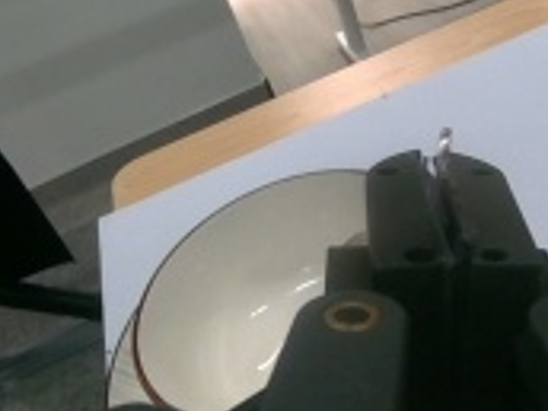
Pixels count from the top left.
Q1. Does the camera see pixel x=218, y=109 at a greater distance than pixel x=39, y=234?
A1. Yep.

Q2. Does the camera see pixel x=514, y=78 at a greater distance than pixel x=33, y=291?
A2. Nope.

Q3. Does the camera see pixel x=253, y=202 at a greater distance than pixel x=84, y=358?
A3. Nope.

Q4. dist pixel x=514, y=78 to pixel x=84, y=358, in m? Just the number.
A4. 1.22

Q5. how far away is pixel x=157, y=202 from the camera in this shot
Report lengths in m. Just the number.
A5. 0.46

